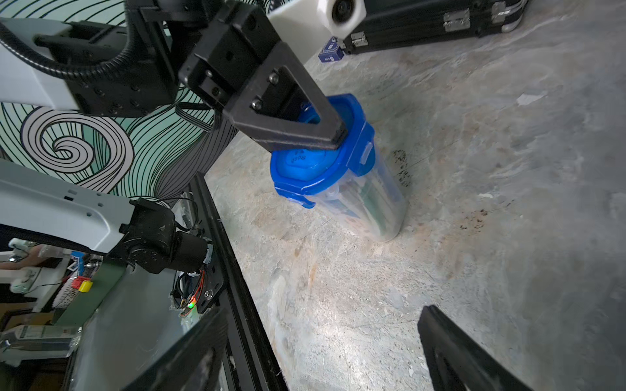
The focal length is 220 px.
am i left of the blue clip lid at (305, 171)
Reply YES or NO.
NO
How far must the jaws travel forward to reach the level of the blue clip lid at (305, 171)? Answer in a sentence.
The fingertips would come level with the blue clip lid at (305, 171) after a forward move of 0.088 metres.
